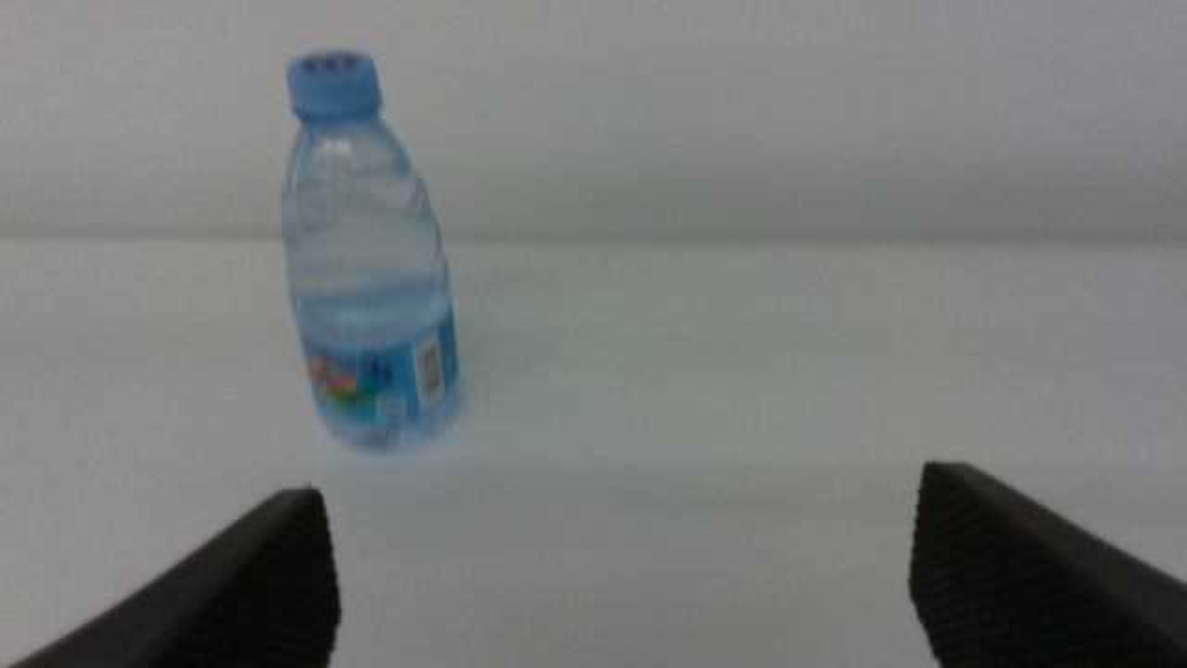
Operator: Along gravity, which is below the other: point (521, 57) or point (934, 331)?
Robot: Point (934, 331)
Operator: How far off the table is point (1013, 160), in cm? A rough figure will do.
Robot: 5 cm
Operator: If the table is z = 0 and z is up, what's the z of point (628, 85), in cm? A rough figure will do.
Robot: 9 cm
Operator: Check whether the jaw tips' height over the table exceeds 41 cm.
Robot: No
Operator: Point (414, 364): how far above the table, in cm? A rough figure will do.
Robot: 5 cm
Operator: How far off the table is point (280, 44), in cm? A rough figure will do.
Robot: 10 cm
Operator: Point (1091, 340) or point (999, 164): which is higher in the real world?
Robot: Point (999, 164)
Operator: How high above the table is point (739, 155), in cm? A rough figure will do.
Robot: 4 cm
